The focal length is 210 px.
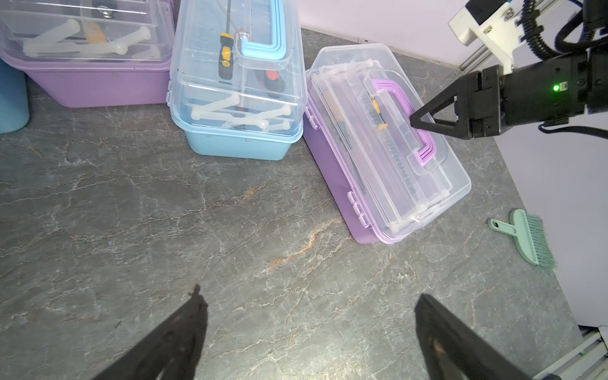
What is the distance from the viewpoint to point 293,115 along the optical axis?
26.3cm

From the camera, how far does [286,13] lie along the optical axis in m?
0.281

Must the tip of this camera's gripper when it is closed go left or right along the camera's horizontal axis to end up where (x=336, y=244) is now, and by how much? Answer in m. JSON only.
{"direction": "right", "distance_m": 0.049}

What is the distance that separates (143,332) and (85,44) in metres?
0.286

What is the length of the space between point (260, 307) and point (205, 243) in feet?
0.345

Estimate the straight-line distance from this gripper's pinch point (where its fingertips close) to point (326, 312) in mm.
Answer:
232

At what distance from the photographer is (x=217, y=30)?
0.255 meters

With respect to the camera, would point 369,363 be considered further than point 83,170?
Yes

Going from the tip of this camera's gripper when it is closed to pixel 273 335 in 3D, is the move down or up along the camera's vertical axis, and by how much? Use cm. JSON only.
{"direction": "down", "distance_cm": 12.3}

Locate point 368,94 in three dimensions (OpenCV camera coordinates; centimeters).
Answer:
(9.8, -13.6, 33.2)

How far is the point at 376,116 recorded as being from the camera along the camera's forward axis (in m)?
0.325

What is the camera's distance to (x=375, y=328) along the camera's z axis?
1.025 ft

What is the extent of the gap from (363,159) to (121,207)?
30.9cm

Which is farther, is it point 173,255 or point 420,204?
point 420,204

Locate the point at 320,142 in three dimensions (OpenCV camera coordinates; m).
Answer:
(0.024, -0.064, 0.323)

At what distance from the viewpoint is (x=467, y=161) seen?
53.0 centimetres

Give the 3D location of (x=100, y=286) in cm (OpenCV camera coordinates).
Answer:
(-22.0, 10.0, 22.8)

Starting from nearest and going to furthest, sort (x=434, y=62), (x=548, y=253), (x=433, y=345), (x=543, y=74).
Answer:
(x=433, y=345), (x=543, y=74), (x=548, y=253), (x=434, y=62)

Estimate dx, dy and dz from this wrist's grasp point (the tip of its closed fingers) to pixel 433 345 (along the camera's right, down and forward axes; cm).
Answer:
(4.9, 0.7, -1.3)

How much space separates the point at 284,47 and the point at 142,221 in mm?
261

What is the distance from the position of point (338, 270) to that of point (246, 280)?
0.135m

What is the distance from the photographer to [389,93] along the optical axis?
336 millimetres

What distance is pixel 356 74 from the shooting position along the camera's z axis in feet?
1.107

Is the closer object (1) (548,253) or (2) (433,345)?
(2) (433,345)

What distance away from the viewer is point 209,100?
0.233 metres

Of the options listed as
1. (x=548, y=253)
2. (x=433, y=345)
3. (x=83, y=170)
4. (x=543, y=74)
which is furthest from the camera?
(x=548, y=253)

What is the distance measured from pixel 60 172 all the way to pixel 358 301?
412mm
